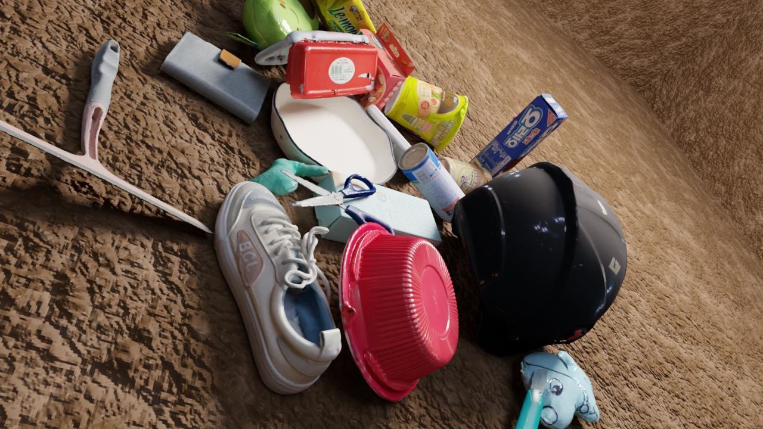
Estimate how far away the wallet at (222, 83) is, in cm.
73.1
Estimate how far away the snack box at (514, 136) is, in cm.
98.3
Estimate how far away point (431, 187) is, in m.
0.817
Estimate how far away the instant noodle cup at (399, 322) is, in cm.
58.5
